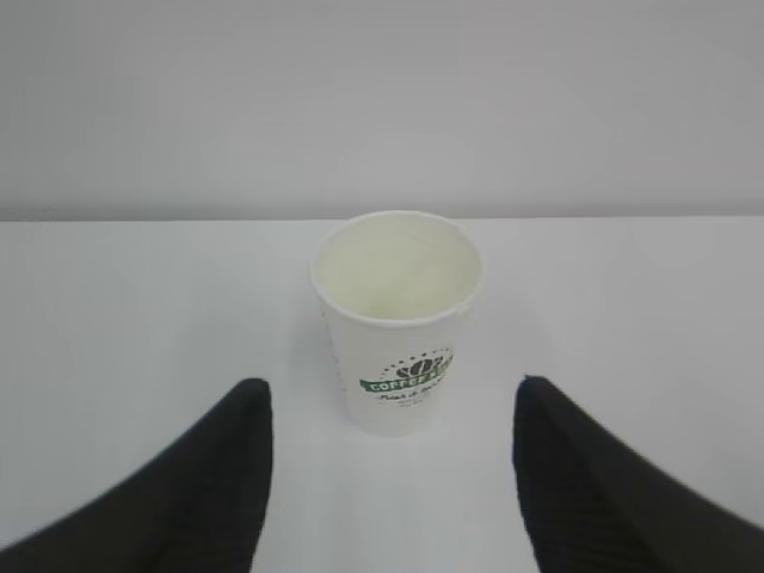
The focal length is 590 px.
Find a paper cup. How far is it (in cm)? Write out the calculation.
Location: (396, 275)
Edge pixels: (380, 213), (434, 401)
Size in pixels = sqrt((434 - 380)^2 + (401 - 213)^2) = 196 px
Real size ≈ 11.0 cm
Depth = focal length * real size / size in pixels = 590 * 11.0 / 196 = 33.1 cm
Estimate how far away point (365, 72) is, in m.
0.44
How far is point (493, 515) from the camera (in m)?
0.32
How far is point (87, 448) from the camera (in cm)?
33.6
